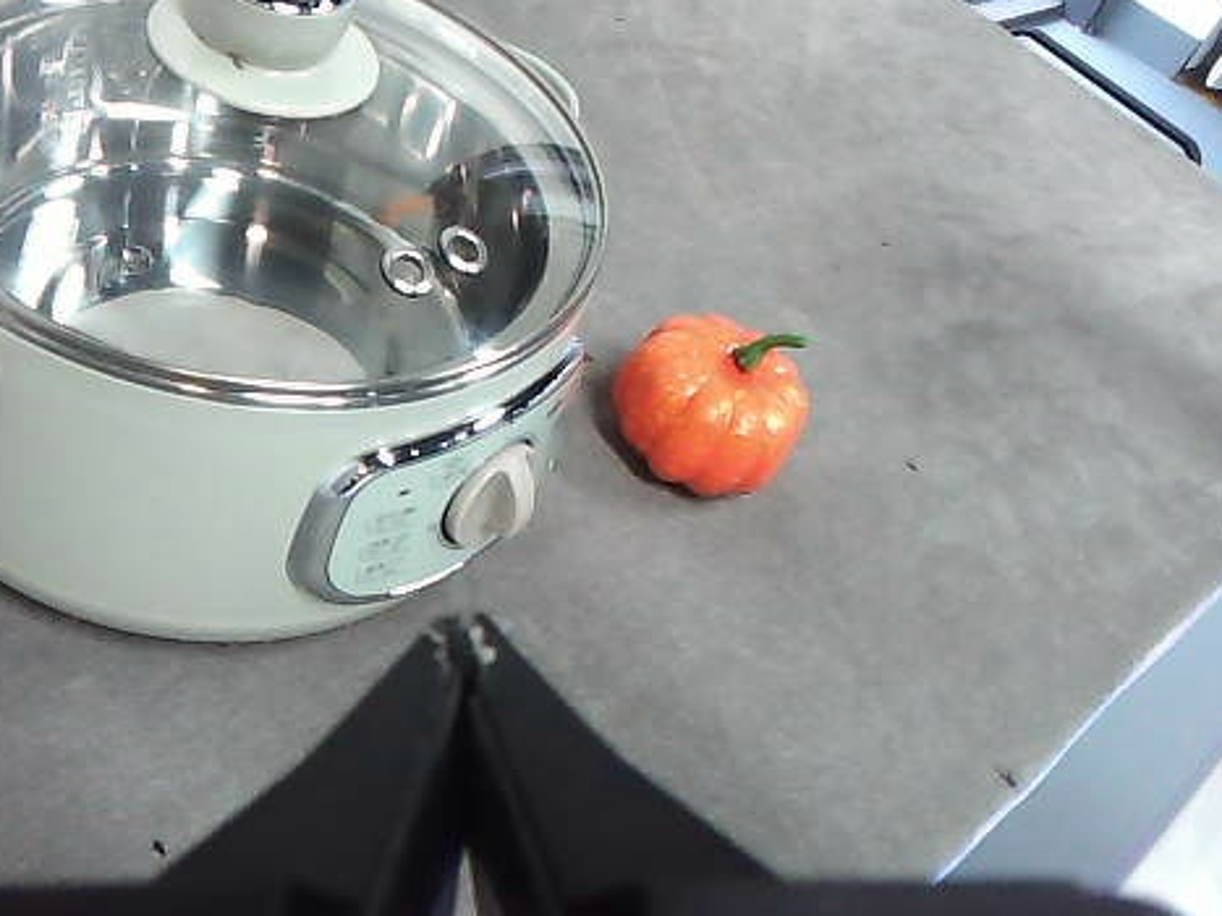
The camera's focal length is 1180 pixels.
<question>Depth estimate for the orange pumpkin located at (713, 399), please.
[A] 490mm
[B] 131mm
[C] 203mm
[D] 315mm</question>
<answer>A</answer>
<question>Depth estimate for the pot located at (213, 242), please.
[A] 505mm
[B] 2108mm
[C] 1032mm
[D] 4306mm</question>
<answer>A</answer>
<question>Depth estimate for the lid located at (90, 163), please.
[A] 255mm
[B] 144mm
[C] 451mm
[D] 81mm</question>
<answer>C</answer>
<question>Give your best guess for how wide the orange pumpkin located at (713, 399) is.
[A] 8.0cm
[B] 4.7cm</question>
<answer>A</answer>
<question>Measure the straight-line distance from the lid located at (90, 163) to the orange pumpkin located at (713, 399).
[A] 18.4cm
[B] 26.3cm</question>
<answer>B</answer>
